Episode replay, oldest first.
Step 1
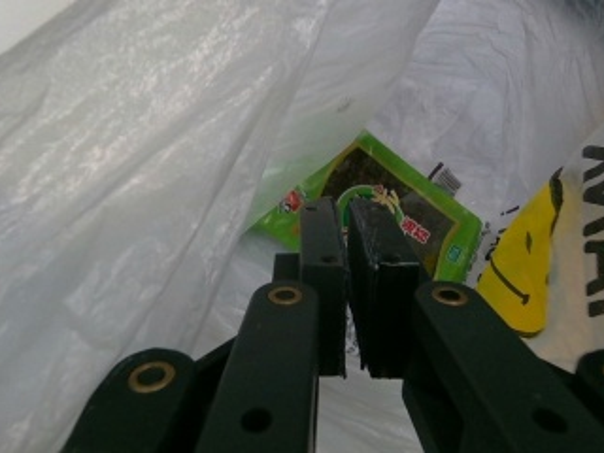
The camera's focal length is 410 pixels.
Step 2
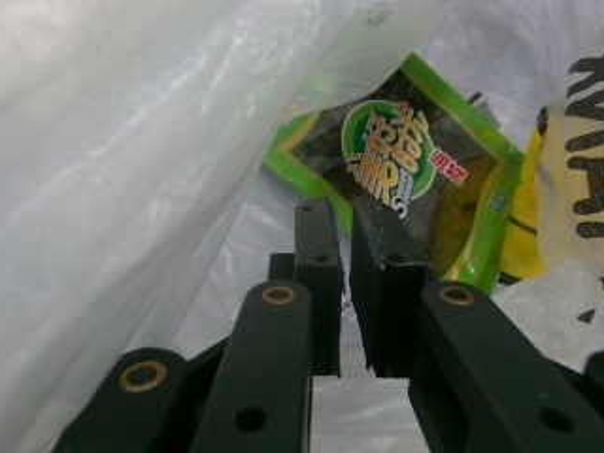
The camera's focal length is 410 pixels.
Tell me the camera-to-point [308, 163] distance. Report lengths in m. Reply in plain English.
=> Approximately 0.17 meters.
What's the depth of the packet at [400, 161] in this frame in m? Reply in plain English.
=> 0.19 meters.
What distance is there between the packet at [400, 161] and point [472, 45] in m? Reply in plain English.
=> 0.12 meters or so.
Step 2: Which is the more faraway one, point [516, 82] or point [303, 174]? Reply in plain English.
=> Point [516, 82], I'd say.
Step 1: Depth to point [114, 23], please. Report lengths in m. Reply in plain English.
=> I'd estimate 0.29 meters.
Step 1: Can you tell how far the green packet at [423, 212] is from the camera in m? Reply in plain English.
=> 0.28 meters, roughly.
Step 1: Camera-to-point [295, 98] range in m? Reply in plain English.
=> Roughly 0.30 meters.
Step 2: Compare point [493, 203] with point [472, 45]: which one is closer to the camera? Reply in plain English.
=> Point [493, 203] is closer.
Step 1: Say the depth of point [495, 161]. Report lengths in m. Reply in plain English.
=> Around 0.34 meters.
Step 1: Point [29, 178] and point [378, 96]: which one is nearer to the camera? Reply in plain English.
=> Point [29, 178] is closer.
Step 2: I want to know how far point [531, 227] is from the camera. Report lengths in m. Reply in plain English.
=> 0.20 meters from the camera.
